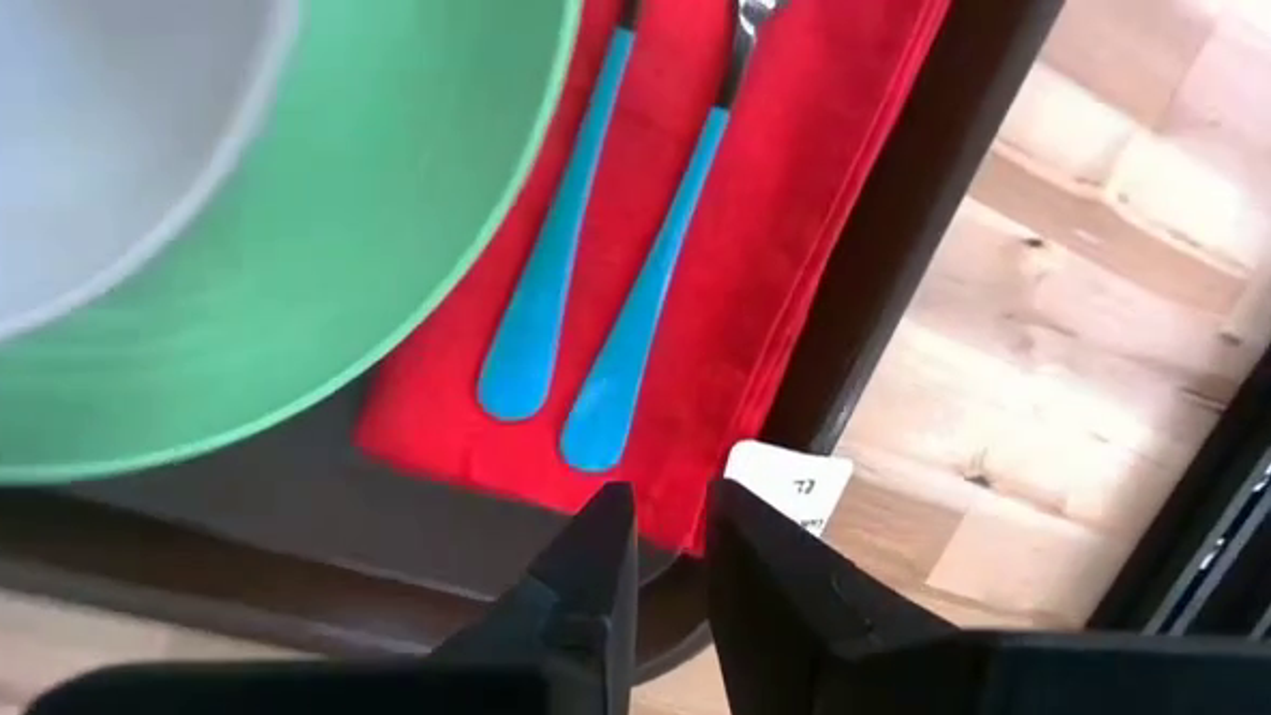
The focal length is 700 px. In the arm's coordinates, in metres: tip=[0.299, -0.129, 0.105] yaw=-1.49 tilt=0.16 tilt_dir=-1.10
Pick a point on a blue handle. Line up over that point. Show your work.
Blue handle: at (602, 411)
Where the gripper would land: (583, 354)
Offset right in the picture ~ 0.006 m
Offset up in the picture ~ -0.019 m
Picture right, in the arm's axes = (cos(yaw), sin(yaw)) = (cos(-1.49), sin(-1.49)) = (0.081, -0.997)
Picture up, in the arm's axes = (-sin(yaw), cos(yaw)) = (0.997, 0.081)
Move = offset right * picture right + offset up * picture up = 0.006 * (0.081, -0.997) + (-0.019) * (0.997, 0.081) = (-0.018, -0.008) m
Target = tip + move = (0.299, -0.129) + (-0.018, -0.008) = (0.281, -0.137) m
Length of the move = sqrt((-0.018)**2 + (-0.008)**2) = 0.01970 m
Lined up before the move (within 0.02 m)? 0.01970 < 0.02, so yes
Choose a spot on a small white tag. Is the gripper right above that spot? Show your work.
Small white tag: at (797, 482)
Where the gripper would land: (583, 354)
Offset right in the picture ~ 0.067 m
Offset up in the picture ~ -0.042 m
Picture right, in the arm's axes = (cos(yaw), sin(yaw)) = (cos(-1.49), sin(-1.49)) = (0.081, -0.997)
Picture up, in the arm's axes = (-sin(yaw), cos(yaw)) = (0.997, 0.081)
Move = offset right * picture right + offset up * picture up = 0.067 * (0.081, -0.997) + (-0.042) * (0.997, 0.081) = (-0.036, -0.070) m
Target = tip + move = (0.299, -0.129) + (-0.036, -0.070) = (0.263, -0.199) m
Length of the move = sqrt((-0.036)**2 + (-0.070)**2) = 0.079 m
Lined up (within 0.02 m)? 0.079 >= 0.02, so no
